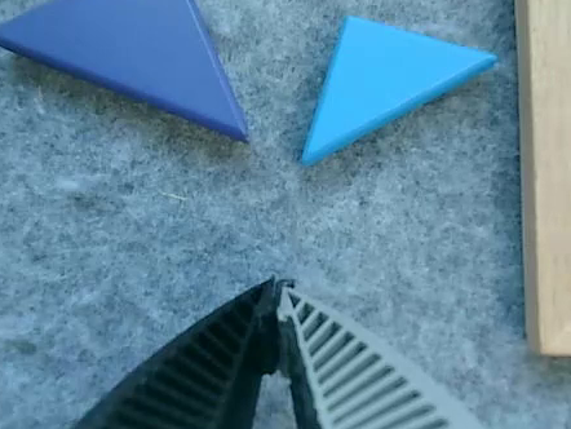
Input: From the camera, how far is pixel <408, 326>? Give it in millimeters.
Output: About 130mm
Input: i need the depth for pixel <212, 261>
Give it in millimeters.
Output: About 135mm
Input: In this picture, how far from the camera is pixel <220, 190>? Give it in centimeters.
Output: About 13.6cm
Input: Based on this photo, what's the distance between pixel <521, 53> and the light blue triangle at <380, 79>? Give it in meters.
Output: About 0.032m
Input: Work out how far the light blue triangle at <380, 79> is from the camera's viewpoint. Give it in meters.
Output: About 0.125m
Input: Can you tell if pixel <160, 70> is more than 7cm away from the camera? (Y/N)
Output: Y
